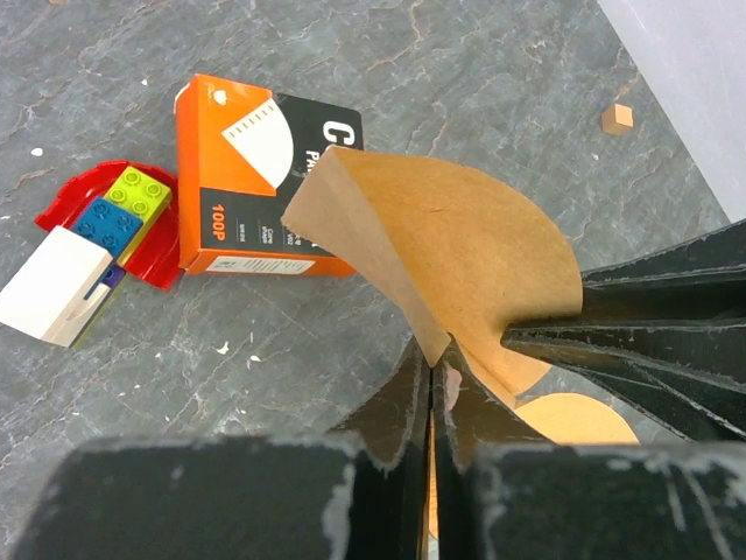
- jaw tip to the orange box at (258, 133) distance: 290 mm
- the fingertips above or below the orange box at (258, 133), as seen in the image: below
